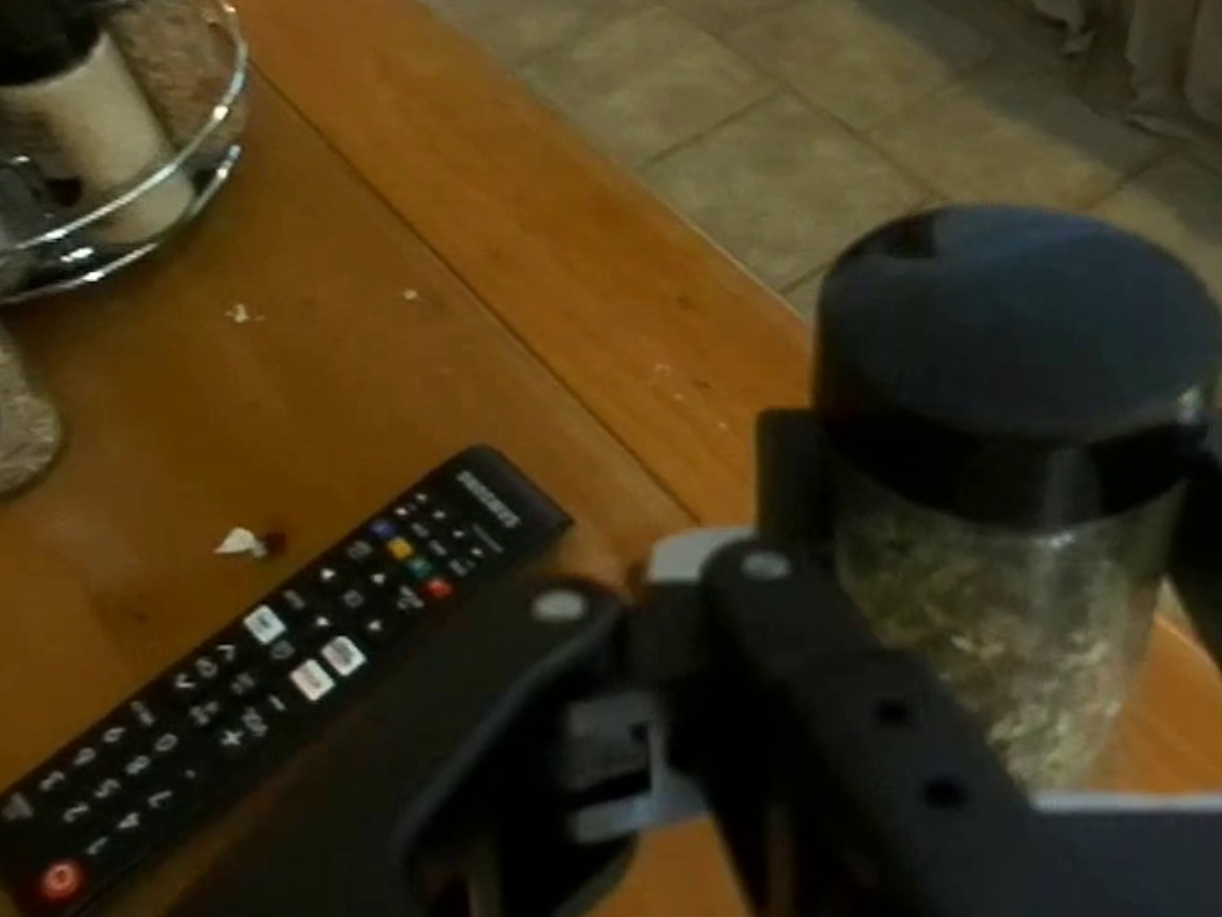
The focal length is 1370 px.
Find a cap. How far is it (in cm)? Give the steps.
Location: (1021, 330)
Opposite edges: (814, 339), (1212, 396)
Apparent size = sqrt((1212 - 814)^2 + (396 - 339)^2) = 402 px
Physical size ≈ 4.1 cm
Depth = focal length * physical size / apparent size = 1370 * 4.1 / 402 = 14.0 cm
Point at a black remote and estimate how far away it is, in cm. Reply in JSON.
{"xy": [228, 712], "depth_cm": 35.7}
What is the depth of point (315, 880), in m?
0.087
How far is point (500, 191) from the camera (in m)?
0.523
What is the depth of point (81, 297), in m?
0.498
